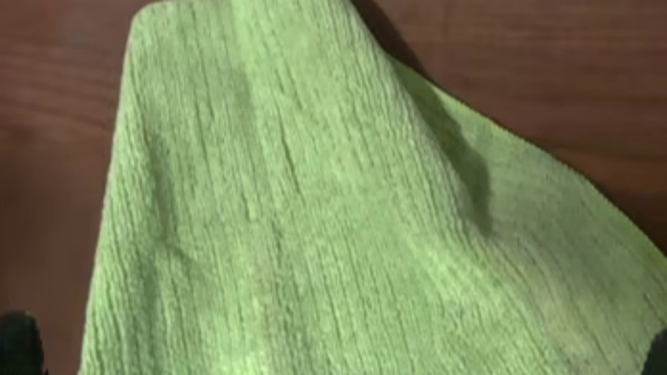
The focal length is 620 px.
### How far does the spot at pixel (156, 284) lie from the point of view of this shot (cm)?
29.7 cm

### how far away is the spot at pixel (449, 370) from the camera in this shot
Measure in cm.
25.7 cm

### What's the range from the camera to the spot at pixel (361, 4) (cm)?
35.1 cm

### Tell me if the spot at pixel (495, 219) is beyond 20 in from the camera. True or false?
False

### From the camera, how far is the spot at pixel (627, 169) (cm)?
27.6 cm

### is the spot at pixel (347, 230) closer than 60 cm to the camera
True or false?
True

